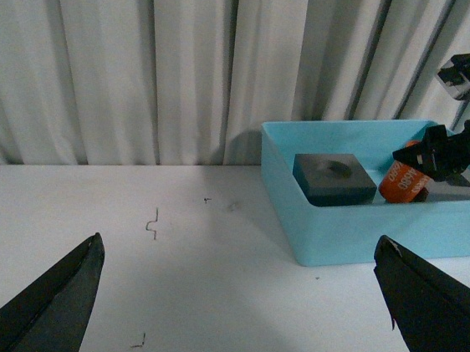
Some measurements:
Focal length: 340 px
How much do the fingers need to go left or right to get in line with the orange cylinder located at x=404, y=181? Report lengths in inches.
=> right: 10.7 inches
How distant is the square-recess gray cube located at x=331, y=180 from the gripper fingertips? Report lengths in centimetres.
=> approx. 36.6 centimetres
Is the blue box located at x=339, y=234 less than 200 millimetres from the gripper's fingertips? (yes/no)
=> no
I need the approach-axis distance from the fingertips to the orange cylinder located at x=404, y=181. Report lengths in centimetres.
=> approx. 31.0 centimetres
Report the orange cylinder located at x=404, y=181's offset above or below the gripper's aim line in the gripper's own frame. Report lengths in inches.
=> down: 6.9 inches
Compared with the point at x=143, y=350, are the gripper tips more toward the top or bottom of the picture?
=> top
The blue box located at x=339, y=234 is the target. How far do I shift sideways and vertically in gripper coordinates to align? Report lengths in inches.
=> right: 6.1 inches, down: 7.8 inches
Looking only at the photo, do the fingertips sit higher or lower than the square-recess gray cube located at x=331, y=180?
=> lower
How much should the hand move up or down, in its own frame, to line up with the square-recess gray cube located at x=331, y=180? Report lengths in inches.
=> down: 6.3 inches
